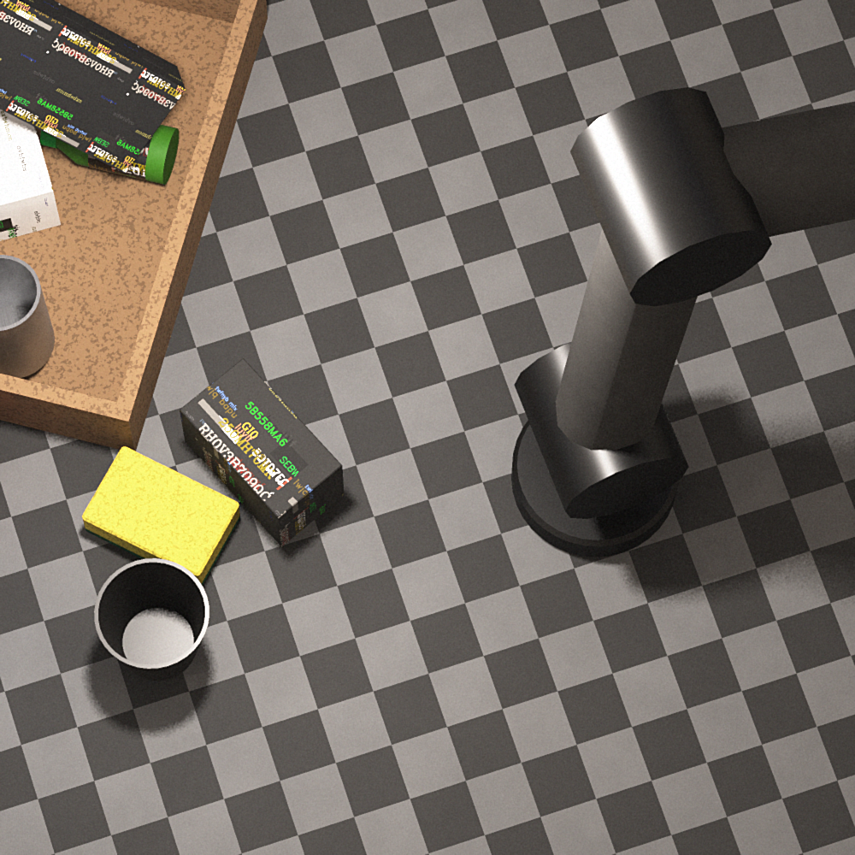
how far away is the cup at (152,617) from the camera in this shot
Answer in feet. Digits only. 10.0
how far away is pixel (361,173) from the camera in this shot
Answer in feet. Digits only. 10.4
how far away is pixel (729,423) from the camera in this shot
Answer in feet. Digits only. 10.2
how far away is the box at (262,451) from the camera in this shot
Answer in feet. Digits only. 9.9
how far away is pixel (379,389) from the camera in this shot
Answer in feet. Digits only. 10.2
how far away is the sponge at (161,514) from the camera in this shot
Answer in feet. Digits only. 10.0
